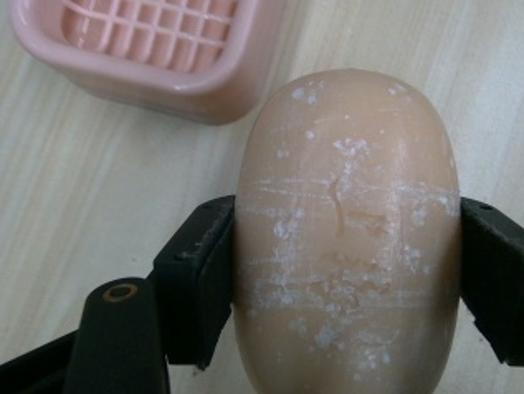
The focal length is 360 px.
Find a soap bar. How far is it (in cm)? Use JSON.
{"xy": [346, 230], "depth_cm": 7.4}
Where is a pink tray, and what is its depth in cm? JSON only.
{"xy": [146, 50], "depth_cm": 13.8}
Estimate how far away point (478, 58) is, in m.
0.153
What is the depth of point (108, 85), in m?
0.134
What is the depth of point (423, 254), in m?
0.076
